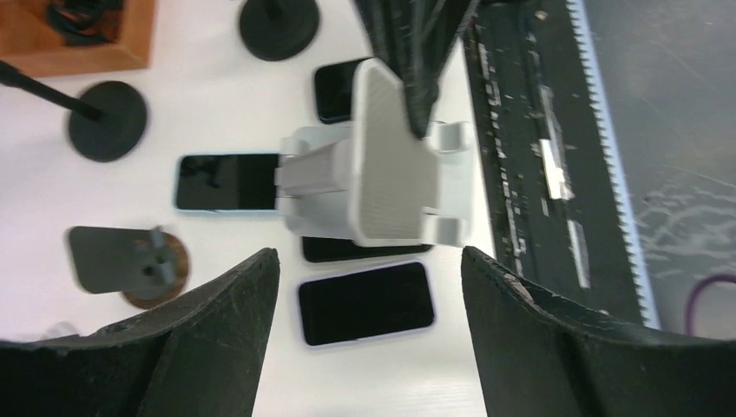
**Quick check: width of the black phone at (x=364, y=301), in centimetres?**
6.8 centimetres

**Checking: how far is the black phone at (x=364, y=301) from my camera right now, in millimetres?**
404 millimetres

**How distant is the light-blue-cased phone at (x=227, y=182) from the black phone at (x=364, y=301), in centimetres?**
21.8 centimetres

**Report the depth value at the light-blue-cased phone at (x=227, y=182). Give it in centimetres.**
45.2 centimetres

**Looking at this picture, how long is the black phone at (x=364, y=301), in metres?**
0.143 metres

